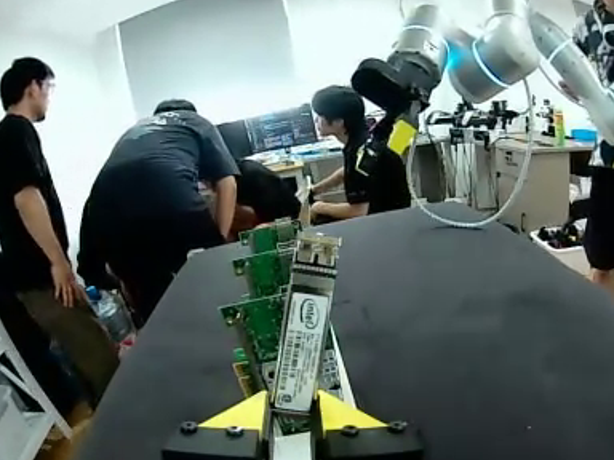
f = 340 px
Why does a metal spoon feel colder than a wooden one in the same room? Metal conducts heat away from your hand faster than wood does.
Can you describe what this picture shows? A gripper with yellow-tipped jaws holds a small metal module in front of green circuit boards on a dark table, with several people and a robot arm in the background.
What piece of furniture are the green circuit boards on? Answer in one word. Table
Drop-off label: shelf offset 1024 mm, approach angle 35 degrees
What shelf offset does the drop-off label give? The label gives a shelf offset of 1024 mm.
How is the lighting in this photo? The room is brightly lit, with the pale walls looking nearly washed out.
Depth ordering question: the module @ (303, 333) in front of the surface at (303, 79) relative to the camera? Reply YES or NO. YES.
